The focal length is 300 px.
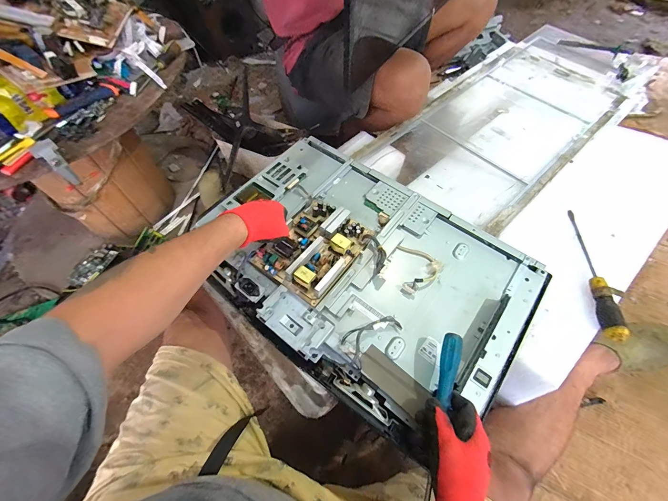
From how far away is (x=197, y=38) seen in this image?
1.515m

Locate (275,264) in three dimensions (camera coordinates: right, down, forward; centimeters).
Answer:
(-10.7, 2.6, 54.1)

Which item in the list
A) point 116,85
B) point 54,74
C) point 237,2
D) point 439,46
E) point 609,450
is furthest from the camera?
point 237,2

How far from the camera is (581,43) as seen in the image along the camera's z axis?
1.033 m

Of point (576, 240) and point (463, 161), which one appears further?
point (463, 161)

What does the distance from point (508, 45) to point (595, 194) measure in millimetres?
699

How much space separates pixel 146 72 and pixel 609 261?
3.398ft

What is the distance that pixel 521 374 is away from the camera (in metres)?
0.520

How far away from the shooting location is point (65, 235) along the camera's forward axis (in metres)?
0.977

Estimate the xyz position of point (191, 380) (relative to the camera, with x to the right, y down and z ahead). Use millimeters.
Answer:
(-245, 223, 509)

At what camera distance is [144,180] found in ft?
2.914

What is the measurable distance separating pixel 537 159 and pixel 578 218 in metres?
0.197

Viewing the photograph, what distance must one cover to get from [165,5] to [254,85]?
1.576 ft

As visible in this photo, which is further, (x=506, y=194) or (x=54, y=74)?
(x=506, y=194)

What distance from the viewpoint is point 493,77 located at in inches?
36.88

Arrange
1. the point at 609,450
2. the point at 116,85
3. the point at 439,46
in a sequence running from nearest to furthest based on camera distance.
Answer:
the point at 116,85, the point at 609,450, the point at 439,46

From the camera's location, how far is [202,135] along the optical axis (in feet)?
4.029

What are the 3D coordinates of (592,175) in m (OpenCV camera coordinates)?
(0.662, -0.193, 0.756)

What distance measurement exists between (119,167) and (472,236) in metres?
0.922

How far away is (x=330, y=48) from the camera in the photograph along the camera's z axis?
2.776ft

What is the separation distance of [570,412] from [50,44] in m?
1.205

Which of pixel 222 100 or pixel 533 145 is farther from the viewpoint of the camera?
pixel 222 100

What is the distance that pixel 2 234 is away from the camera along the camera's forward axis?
3.353 ft
